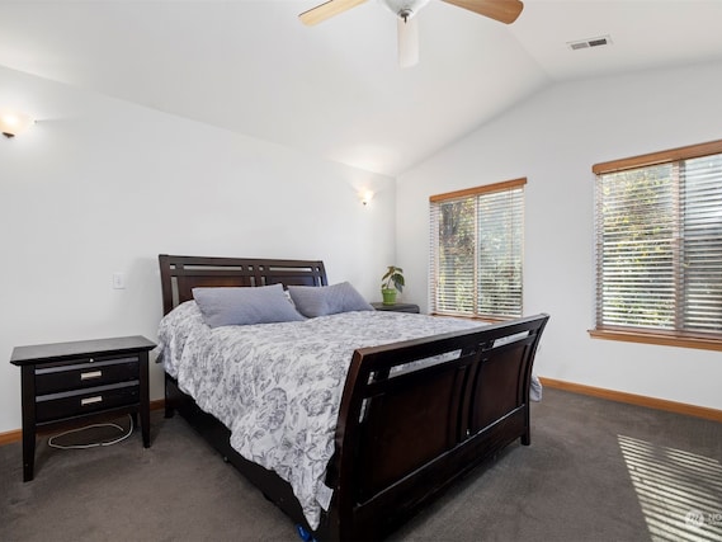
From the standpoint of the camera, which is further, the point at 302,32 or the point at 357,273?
the point at 357,273

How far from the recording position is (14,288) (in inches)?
101

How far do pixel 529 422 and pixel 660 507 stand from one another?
84cm

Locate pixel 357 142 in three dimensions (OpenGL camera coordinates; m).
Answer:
(-0.04, 1.42, -4.17)

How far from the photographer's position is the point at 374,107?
361 cm

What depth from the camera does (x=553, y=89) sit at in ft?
12.2

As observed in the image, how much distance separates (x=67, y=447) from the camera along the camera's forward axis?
2519mm

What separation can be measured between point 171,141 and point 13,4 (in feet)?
3.96

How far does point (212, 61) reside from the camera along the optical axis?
109 inches

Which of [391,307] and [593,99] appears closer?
[593,99]

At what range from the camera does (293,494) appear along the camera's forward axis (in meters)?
1.57

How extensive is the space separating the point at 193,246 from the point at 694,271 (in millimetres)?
4223

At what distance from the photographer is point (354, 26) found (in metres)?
2.66

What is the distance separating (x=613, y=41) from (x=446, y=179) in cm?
216

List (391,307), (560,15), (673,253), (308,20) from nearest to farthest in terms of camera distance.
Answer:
1. (308,20)
2. (560,15)
3. (673,253)
4. (391,307)

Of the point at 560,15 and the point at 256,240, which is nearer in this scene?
the point at 560,15

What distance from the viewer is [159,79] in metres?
2.85

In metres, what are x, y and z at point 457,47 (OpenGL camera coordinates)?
(0.78, 1.80, -3.00)

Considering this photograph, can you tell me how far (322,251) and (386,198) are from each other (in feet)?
4.40

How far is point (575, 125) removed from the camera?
140 inches

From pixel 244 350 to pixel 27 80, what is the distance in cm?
246

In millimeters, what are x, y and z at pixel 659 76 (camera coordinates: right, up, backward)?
(2521, 1640, -3087)

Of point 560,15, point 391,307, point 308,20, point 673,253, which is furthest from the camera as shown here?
point 391,307
